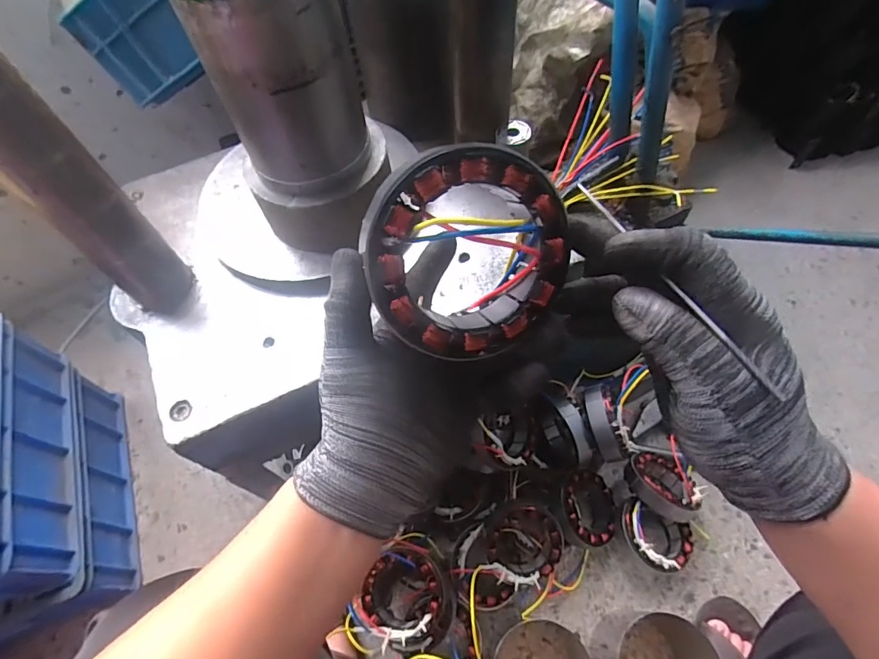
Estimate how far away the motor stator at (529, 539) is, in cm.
71.5
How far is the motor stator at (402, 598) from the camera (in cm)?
68.0
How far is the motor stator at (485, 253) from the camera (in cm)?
26.7
